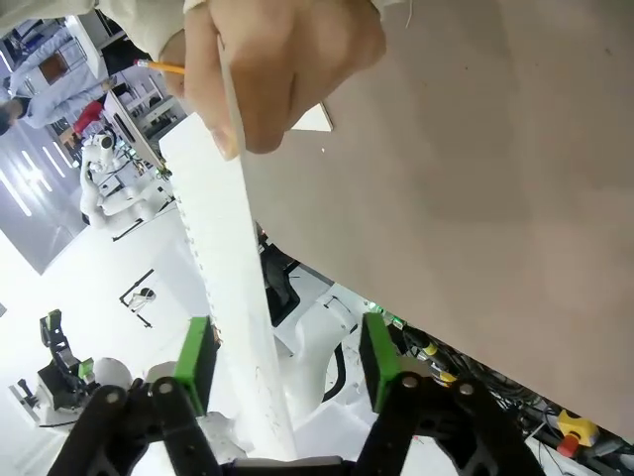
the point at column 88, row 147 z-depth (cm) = 171.4
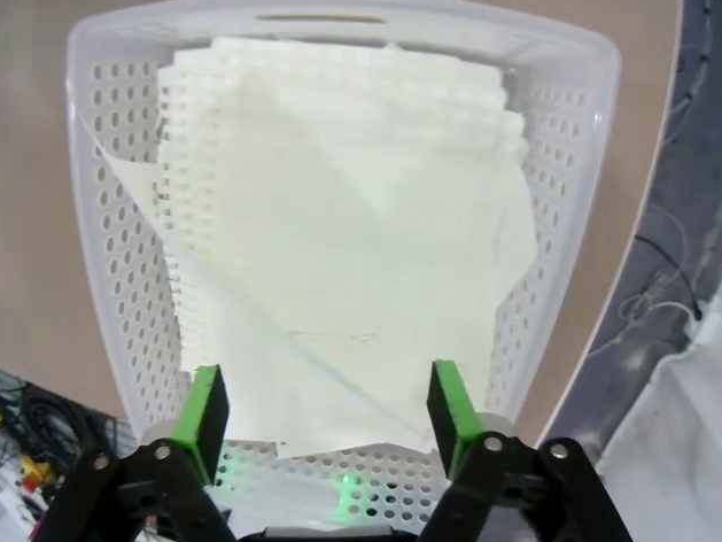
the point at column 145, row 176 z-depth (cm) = 19.8
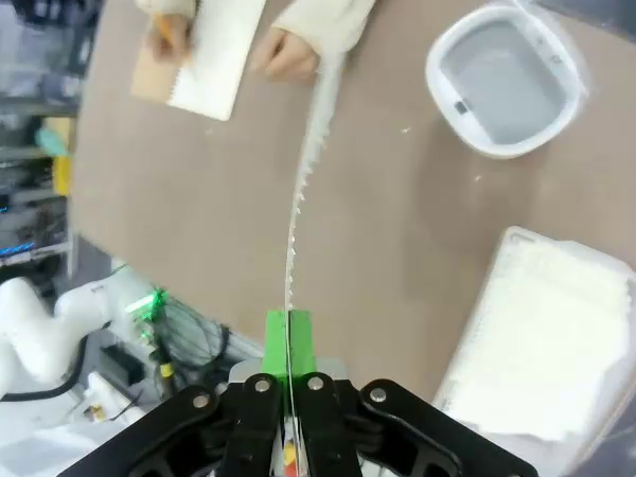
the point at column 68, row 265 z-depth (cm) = 236.9
